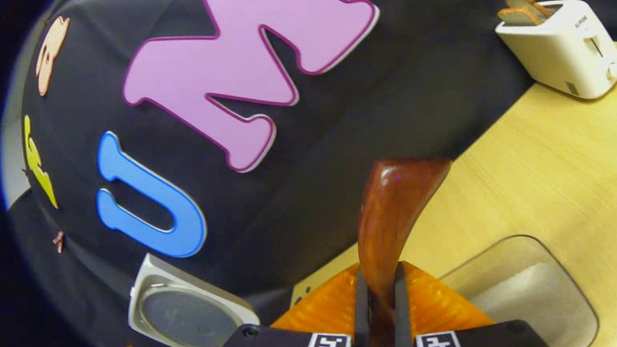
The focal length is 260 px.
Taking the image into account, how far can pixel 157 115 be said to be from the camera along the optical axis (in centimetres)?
36.0

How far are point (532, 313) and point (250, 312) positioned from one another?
1.201 feet

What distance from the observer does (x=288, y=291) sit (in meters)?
0.712

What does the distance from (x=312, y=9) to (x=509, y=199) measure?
16.39 inches

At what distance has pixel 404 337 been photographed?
0.069m

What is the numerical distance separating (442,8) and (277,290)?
2.838 feet

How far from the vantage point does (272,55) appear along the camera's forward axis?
0.320 m

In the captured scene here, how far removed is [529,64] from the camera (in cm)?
28.1

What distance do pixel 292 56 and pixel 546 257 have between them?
43.6 cm

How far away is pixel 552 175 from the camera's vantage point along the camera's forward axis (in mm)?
223

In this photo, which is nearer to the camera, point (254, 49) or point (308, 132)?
point (254, 49)

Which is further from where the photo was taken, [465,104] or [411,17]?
[465,104]

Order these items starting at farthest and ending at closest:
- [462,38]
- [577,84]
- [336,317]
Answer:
[462,38] → [577,84] → [336,317]

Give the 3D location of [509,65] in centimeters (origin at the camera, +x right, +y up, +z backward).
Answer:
(36.4, 23.3, -32.4)

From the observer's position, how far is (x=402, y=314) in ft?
0.275

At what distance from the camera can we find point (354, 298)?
103mm

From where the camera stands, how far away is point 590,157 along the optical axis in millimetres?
168

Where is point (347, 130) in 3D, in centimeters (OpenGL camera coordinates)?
(6.2, 7.8, -39.9)

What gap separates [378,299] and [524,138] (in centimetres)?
39.6

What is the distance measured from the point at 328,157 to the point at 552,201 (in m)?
0.351

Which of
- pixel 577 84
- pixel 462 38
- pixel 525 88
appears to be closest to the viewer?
pixel 577 84

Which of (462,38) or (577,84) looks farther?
(462,38)

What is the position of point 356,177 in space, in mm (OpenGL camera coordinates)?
(87, -9, -458)
